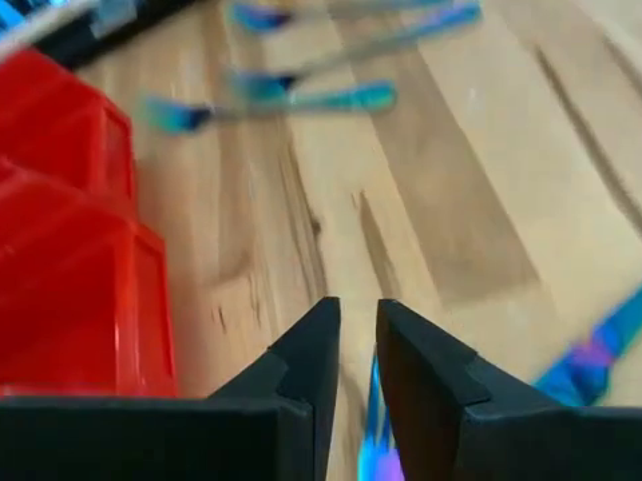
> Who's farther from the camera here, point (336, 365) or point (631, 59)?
Point (631, 59), it's more distant.
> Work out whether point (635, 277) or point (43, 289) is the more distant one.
Point (43, 289), it's more distant.
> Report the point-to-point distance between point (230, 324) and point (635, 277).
They're about 19.8 centimeters apart.
